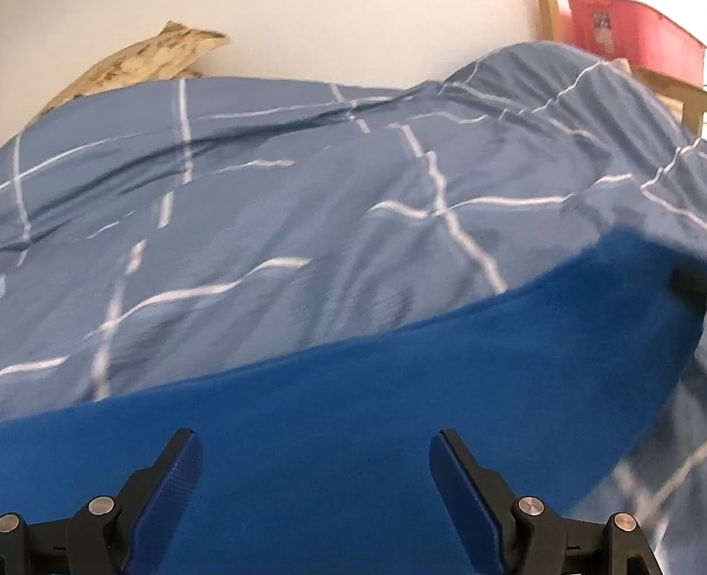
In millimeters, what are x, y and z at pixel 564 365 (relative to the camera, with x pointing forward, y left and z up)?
(182, -126, -41)

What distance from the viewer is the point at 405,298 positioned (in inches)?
9.63

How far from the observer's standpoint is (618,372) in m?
0.172

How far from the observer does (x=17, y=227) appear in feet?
1.456

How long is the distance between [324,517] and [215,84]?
2.369ft

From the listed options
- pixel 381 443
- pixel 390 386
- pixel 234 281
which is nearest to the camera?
pixel 381 443

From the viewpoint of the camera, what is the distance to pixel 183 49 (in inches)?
20.60

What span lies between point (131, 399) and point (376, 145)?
1.202 ft

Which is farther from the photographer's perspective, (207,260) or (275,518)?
(207,260)

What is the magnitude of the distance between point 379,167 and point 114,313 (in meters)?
0.293

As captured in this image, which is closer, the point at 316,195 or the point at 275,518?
the point at 275,518

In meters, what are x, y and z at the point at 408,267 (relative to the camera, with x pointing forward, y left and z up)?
(0.266, -0.041, 0.015)

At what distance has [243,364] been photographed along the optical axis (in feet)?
0.703

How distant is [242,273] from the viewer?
27.9 centimetres

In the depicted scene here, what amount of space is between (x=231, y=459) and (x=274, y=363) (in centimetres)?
6.3

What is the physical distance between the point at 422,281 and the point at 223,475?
0.181m

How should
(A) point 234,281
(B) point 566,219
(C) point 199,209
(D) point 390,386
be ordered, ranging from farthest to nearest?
(C) point 199,209 → (B) point 566,219 → (A) point 234,281 → (D) point 390,386

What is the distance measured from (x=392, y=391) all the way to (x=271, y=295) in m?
0.119

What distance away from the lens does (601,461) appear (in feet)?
0.441

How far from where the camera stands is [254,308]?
0.821 ft

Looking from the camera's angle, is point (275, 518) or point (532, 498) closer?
point (532, 498)

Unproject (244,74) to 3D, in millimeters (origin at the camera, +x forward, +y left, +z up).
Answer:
(821, 271, 588)

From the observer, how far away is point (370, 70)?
0.880 metres
